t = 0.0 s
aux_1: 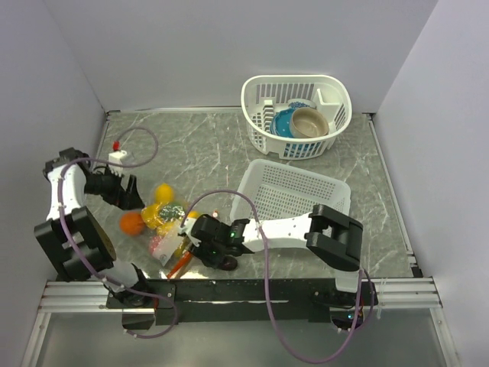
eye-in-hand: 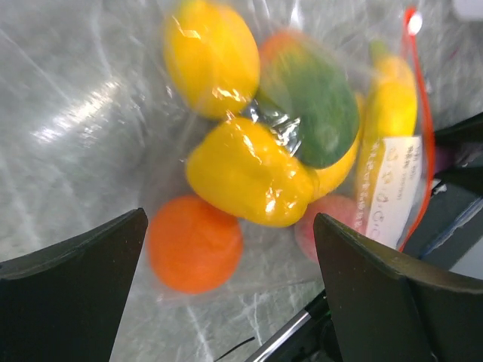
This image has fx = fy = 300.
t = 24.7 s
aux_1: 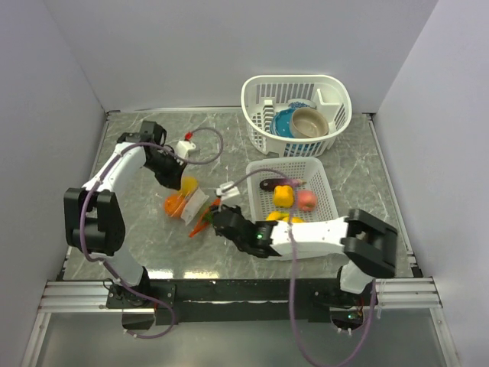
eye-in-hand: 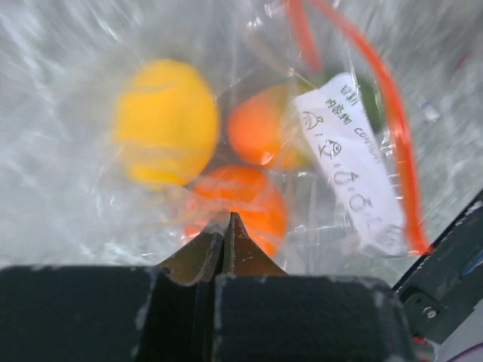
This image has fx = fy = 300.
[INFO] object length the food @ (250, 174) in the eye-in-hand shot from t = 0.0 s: 3.5 inches
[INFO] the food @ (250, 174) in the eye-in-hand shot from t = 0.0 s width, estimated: 2.4 inches
